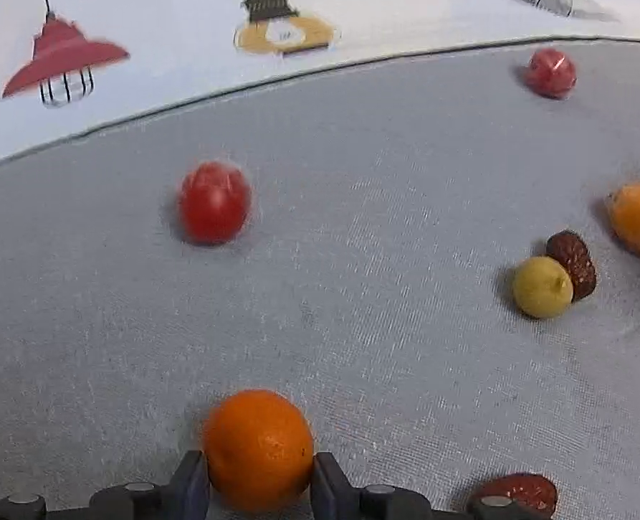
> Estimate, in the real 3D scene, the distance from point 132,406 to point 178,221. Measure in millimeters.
83 mm
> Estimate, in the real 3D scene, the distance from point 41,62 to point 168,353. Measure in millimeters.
211 mm
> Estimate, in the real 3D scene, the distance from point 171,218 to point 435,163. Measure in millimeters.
128 mm
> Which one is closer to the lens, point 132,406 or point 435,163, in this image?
point 132,406
